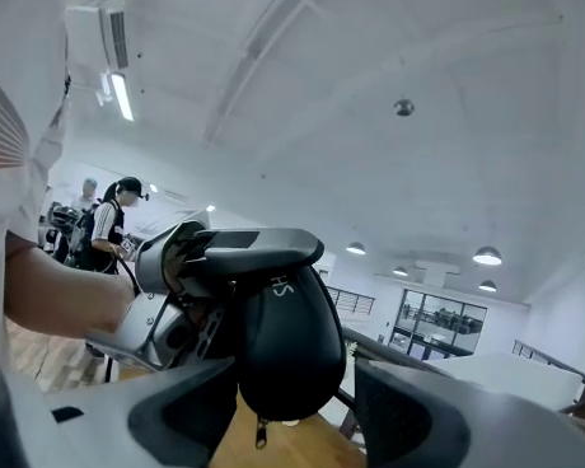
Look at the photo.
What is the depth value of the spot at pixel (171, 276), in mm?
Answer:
~128 mm
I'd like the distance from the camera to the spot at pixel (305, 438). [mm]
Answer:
~341 mm
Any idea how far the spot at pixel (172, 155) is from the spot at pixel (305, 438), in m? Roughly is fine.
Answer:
~5.34 m
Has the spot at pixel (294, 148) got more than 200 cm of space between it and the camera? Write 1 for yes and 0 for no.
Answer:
1
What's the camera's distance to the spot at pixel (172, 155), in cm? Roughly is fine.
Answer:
~410 cm
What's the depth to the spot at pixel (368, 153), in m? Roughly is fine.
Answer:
~3.00 m
